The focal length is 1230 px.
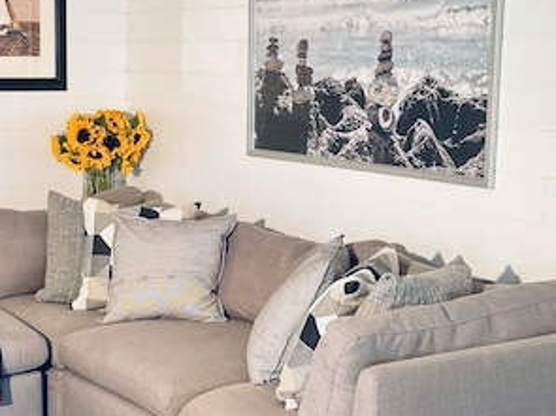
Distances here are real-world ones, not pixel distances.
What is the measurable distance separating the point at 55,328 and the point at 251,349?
105 cm

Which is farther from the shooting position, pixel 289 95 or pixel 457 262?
pixel 289 95

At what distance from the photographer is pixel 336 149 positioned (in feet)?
15.0

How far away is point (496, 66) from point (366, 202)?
2.62 ft

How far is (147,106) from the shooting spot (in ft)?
19.1

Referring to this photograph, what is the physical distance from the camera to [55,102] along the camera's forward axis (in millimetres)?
5823

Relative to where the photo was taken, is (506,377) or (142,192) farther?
(142,192)

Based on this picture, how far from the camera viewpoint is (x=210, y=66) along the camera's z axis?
17.4ft

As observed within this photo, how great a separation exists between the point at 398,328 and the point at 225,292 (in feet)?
4.88

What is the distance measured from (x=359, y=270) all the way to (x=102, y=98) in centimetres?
280

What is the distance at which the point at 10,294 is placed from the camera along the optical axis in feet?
16.0

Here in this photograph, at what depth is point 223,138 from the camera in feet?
17.2

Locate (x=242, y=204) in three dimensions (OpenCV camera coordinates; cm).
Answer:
(-15, -2, 517)

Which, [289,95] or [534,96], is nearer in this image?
[534,96]

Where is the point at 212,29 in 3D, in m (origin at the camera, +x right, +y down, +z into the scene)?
(-0.28, -0.76, 5.29)

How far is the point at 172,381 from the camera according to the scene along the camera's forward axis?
12.2 ft

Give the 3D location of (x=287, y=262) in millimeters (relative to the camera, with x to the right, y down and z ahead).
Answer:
(32, 188, 4228)

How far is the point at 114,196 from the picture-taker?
515 centimetres

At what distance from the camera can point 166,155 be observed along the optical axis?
5.68 m

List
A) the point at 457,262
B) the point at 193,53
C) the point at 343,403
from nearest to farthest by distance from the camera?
the point at 343,403 → the point at 457,262 → the point at 193,53

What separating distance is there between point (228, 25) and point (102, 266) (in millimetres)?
1190

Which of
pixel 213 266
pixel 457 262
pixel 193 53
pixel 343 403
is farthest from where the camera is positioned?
pixel 193 53

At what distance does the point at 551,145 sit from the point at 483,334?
78cm
